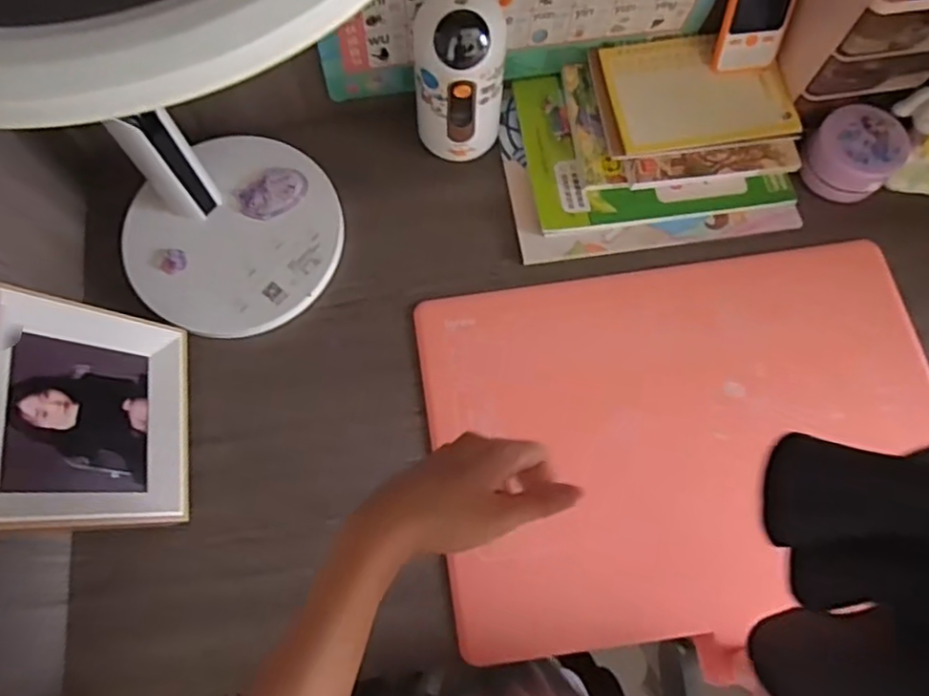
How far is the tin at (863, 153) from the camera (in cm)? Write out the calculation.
Edge pixels: (801, 150), (911, 150)
True span ≈ 11.0 cm
Span in pixels = 911 - 801 = 110 px
Focal length ≈ 650 px
Distance from the camera = focal length * true span / span in pixels = 650 * 11.0 / 110 = 65.0 cm
